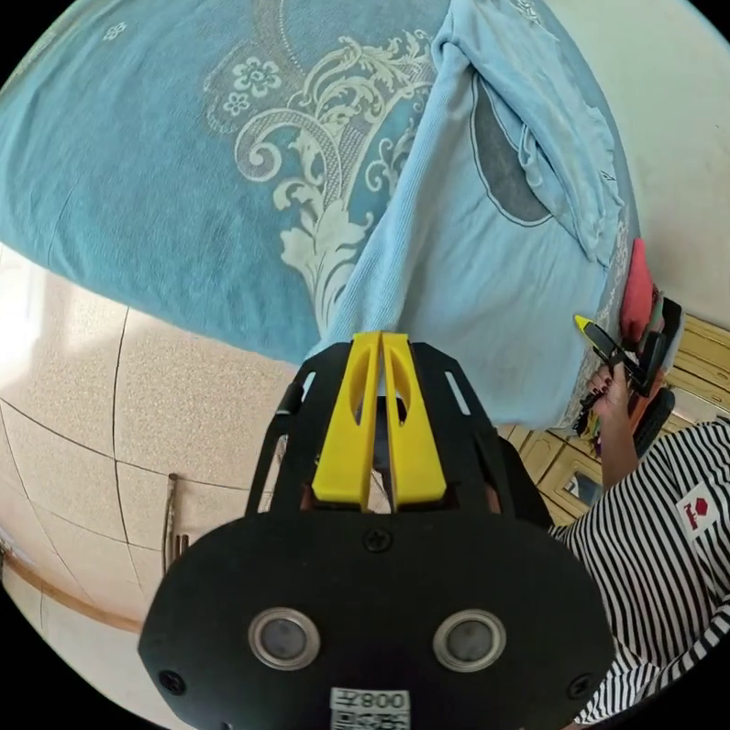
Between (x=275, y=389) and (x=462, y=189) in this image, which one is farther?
(x=275, y=389)

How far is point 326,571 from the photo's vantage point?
44mm

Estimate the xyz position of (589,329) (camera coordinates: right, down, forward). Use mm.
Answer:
(617, -87, 540)

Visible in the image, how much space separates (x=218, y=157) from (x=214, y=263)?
9.7 centimetres

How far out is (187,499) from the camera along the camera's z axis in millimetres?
1013

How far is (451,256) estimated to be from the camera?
299 mm

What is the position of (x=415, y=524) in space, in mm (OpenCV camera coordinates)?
(11, 37, 52)

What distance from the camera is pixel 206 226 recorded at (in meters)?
0.176

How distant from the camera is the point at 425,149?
0.197 m

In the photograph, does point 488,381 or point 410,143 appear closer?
point 410,143

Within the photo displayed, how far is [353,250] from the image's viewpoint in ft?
0.801

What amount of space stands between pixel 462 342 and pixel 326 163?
0.291 m

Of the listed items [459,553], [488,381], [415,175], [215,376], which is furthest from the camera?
[215,376]

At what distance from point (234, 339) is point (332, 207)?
16.4cm

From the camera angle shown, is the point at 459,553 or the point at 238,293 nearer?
the point at 459,553

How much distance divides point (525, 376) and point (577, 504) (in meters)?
2.020

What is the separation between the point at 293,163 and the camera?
0.187 meters

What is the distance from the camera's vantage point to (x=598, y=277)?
56.3 centimetres

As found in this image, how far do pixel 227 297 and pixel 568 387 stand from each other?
34.34 inches

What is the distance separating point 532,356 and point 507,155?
0.393 m

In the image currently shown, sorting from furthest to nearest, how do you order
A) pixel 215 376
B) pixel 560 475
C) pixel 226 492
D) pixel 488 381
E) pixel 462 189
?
pixel 560 475, pixel 226 492, pixel 215 376, pixel 488 381, pixel 462 189

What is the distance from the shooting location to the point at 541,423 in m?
0.643

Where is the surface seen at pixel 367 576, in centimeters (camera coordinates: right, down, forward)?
(0.0, 4.4, 4.4)
